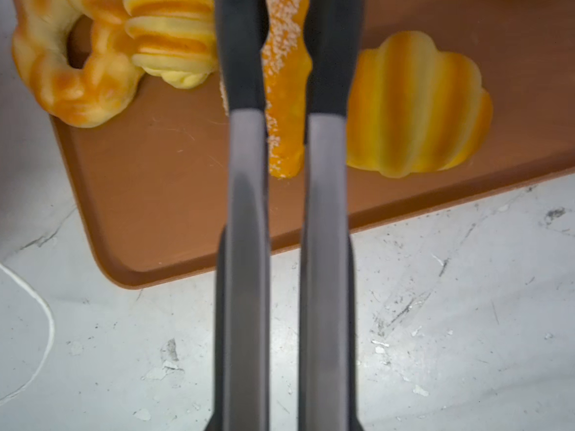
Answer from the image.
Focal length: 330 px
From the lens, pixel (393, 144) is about 16.3 cm away.
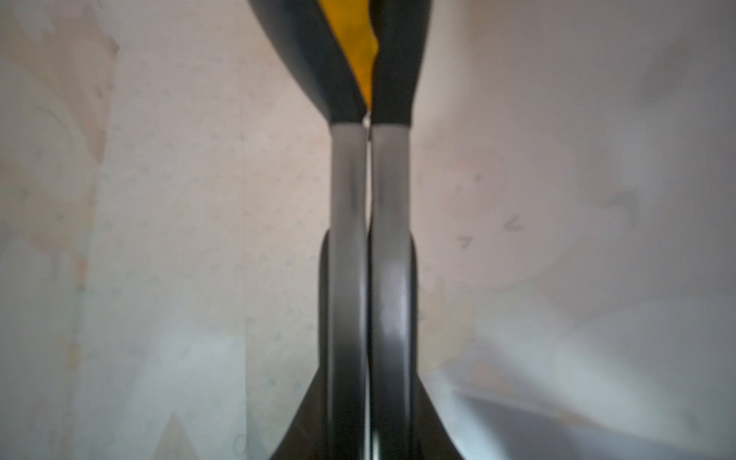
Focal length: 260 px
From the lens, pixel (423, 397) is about 7.3 cm away.
